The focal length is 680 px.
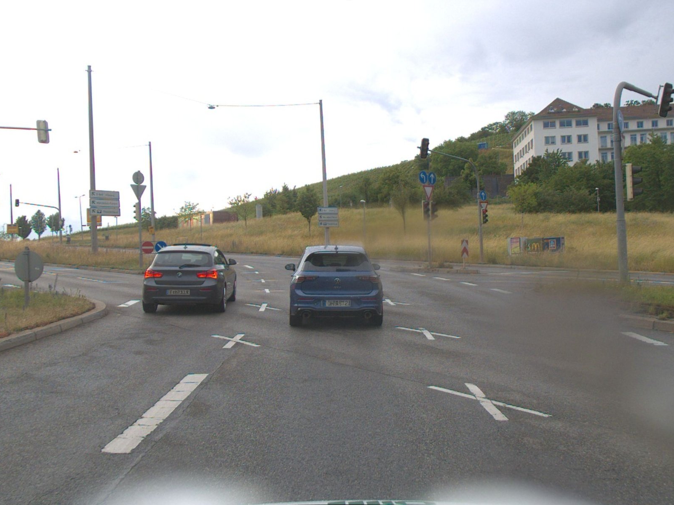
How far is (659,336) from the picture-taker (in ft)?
36.9

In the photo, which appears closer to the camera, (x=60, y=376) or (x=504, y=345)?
(x=60, y=376)

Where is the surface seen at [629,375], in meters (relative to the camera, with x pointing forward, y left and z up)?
(8.26, -3.58, -1.43)

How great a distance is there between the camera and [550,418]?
245 inches

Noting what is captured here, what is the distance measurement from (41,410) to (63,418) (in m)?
0.35

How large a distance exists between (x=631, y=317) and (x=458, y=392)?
22.4 ft

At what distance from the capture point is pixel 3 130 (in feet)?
97.9

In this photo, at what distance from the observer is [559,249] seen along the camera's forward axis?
125 ft

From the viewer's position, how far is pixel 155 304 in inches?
550

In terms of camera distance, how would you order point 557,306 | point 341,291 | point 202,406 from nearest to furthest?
point 202,406 < point 341,291 < point 557,306

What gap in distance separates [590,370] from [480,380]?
167cm

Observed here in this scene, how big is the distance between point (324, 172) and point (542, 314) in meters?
40.9

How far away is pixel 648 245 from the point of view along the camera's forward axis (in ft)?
111

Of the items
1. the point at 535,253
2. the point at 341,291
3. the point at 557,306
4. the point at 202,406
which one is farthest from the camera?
the point at 535,253

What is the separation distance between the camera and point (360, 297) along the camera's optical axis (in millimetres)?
11721

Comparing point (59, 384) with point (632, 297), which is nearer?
point (59, 384)

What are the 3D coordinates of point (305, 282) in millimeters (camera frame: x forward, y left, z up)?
(11757, 551, -491)

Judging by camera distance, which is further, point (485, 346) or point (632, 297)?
point (632, 297)

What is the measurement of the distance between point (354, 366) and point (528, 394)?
240cm

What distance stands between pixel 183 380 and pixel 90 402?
1.27 m

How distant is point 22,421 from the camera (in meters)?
6.28

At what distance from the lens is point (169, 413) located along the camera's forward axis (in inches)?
257

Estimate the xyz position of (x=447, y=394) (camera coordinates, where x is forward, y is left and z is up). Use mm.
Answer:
(7075, -1149, -1410)
